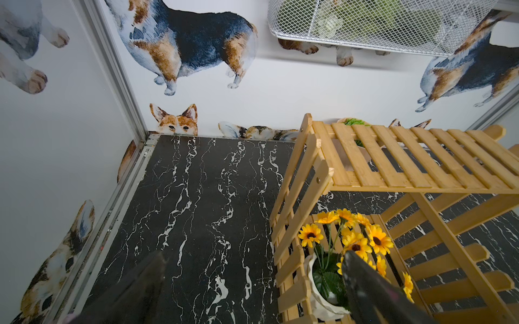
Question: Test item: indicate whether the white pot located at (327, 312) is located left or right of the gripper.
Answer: Should be right.

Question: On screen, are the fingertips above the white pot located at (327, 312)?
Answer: Yes.

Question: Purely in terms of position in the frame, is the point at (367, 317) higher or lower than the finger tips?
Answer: The point at (367, 317) is lower in the frame.

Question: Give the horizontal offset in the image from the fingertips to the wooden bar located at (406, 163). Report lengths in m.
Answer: Something like 0.177m to the right.

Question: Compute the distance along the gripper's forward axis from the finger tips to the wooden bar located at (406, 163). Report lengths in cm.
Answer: It's 12.2cm.

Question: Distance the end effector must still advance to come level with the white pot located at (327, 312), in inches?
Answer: The white pot located at (327, 312): 3.0in.

